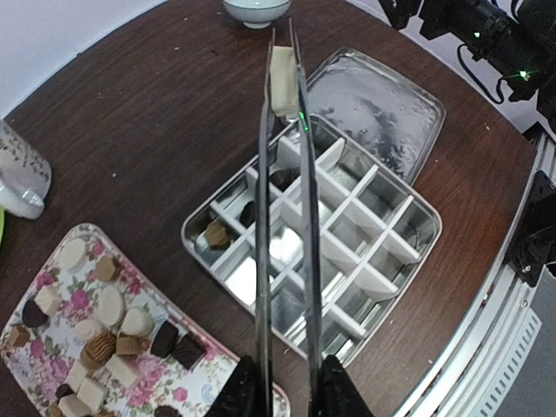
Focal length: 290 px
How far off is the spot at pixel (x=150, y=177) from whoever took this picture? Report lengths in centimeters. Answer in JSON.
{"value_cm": 31.0}
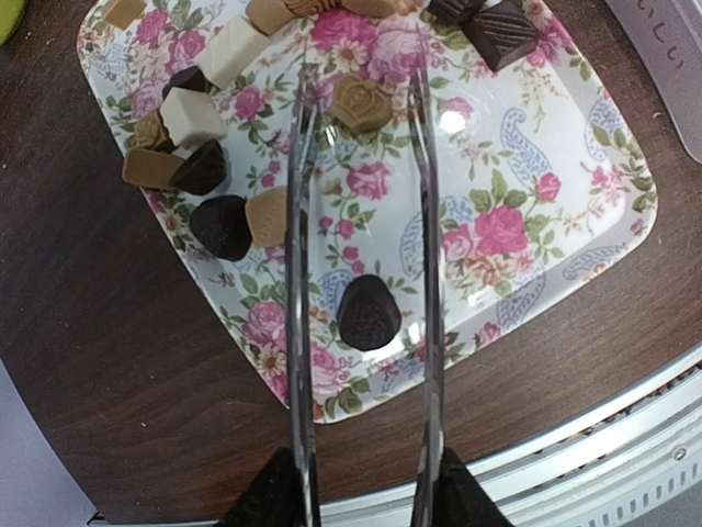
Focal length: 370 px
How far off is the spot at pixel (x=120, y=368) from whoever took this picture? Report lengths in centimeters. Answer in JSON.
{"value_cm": 22.7}
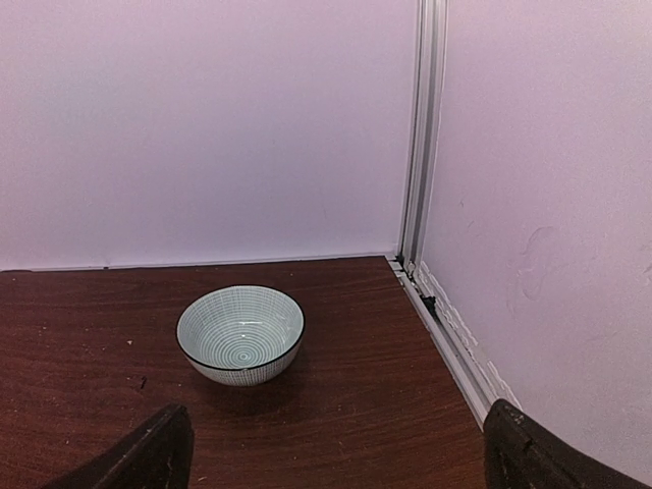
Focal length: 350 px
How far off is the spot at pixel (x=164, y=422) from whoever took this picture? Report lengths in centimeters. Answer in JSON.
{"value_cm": 7.8}
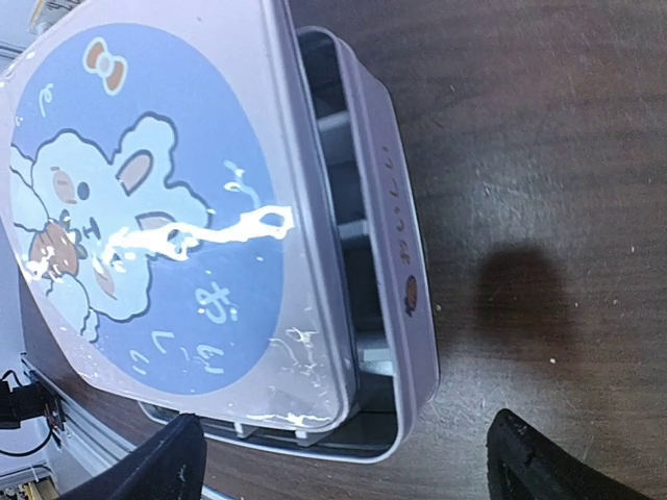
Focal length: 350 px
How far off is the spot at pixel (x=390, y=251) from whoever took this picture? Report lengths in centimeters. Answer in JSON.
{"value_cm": 11.6}
